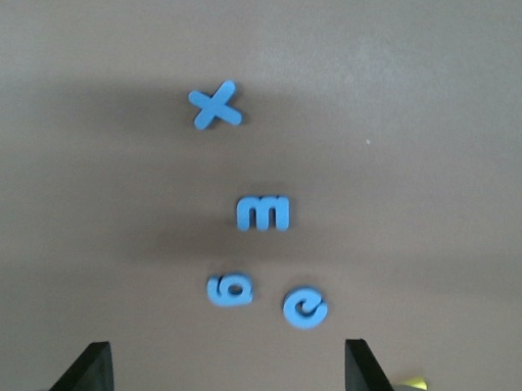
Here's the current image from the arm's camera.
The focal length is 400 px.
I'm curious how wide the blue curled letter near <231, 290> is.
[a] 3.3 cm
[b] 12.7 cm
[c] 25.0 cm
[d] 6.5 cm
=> [a] 3.3 cm
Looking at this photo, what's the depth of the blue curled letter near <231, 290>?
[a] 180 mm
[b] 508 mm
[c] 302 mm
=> [c] 302 mm
